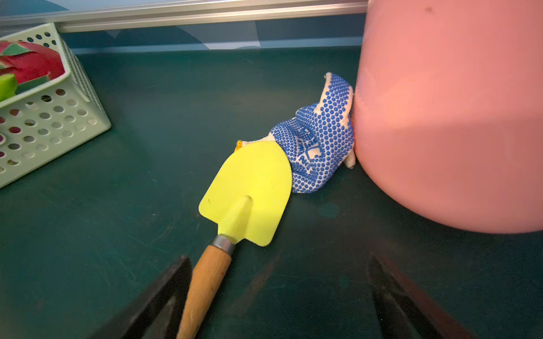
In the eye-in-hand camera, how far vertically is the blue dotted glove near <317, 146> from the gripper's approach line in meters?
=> Up by 0.017 m
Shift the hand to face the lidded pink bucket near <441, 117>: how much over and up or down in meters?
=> Right by 0.088 m, up by 0.061 m
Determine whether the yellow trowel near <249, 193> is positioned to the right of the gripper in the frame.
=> No
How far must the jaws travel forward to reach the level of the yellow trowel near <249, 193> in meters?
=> 0.087 m
